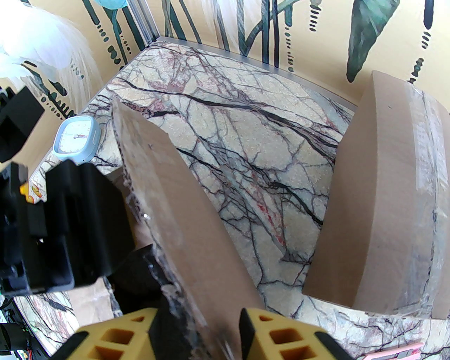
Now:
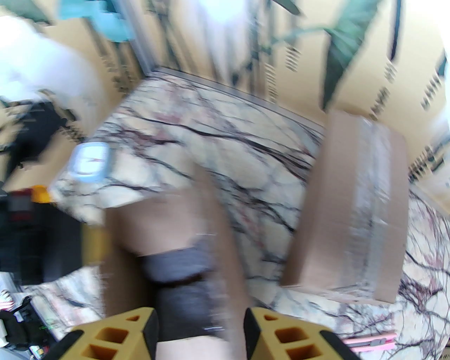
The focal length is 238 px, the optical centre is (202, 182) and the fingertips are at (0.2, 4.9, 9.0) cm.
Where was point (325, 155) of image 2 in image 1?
[366, 126]
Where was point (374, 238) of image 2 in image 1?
[438, 237]
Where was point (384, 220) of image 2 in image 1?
[445, 213]
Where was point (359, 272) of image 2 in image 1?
[423, 285]
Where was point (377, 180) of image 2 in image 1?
[436, 159]
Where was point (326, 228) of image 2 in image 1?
[383, 222]
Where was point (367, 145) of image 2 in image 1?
[421, 115]
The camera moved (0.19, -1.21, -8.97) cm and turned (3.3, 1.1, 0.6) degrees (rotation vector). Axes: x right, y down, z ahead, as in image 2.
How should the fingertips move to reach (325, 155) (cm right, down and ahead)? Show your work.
Match in image 1: (366, 126)
Lens distortion: too large to triangulate
Depth ≈ 25.3 cm
Right of the camera ≈ 14.7 cm
Down from the camera ≈ -3.1 cm
Offset = (right, down, depth) − fingertips = (14.7, -3.1, 25.3) − (0.2, 4.9, 9.0) = (14.5, -8.0, 16.3) cm
Between the fingers? no
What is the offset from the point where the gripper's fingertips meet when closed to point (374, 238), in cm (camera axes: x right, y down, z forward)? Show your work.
Match in image 1: (438, 237)
Lens distortion: too large to triangulate
Depth ≈ 19.1 cm
Right of the camera ≈ 18.3 cm
Down from the camera ≈ 6.0 cm
Offset = (right, down, depth) − fingertips = (18.3, 6.0, 19.1) − (0.2, 4.9, 9.0) = (18.1, 1.1, 10.1) cm
Between the fingers? no
